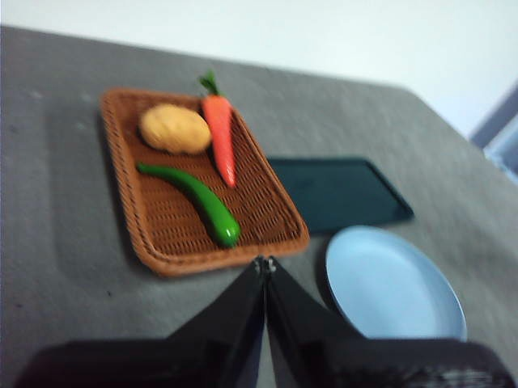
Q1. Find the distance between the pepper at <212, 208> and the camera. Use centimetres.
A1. 42.4 cm

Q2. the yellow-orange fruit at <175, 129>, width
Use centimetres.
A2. 6.5 cm

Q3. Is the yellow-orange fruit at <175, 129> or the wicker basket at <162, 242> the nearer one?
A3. the wicker basket

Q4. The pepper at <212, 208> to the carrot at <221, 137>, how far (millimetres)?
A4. 130 mm

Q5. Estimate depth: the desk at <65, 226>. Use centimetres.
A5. 38.4 cm

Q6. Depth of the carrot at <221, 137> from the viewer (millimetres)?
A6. 512 mm

